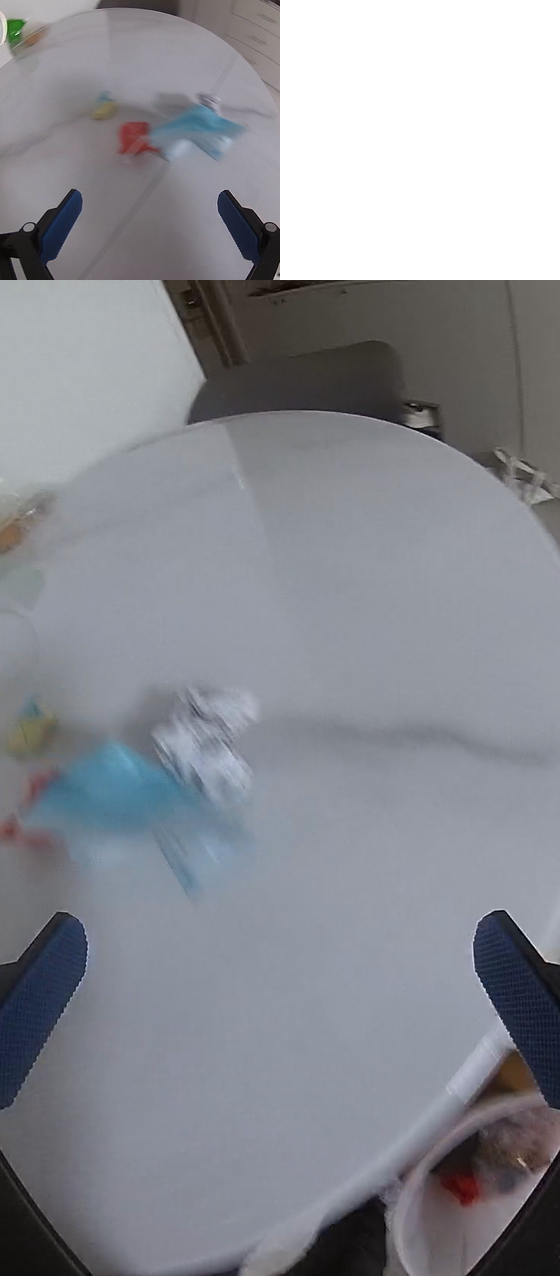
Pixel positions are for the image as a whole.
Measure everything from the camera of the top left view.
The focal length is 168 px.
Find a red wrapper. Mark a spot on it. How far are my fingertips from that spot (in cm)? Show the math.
Where the fingertips would meet: at (149, 191), depth ≈ 13.1 cm
Red wrapper: at (134, 137), depth ≈ 25.1 cm
Forward = object depth - fingertip depth = 25.1 - 13.1 = 12.0 cm
Right of the fingertips ≈ -2.3 cm
Down from the fingertips ≈ -5.0 cm
Straight-line distance = sqrt(forward^2 + right^2 + down^2) = sqrt(12.0^2 + (-2.3)^2 + (-5.0)^2) = 13.2 cm
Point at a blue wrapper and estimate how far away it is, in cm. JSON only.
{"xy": [195, 127], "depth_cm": 21.9}
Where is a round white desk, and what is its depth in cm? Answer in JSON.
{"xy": [44, 161], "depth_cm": 24.7}
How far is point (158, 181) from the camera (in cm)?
24.5
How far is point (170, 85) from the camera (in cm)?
34.0
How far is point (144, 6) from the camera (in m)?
0.66
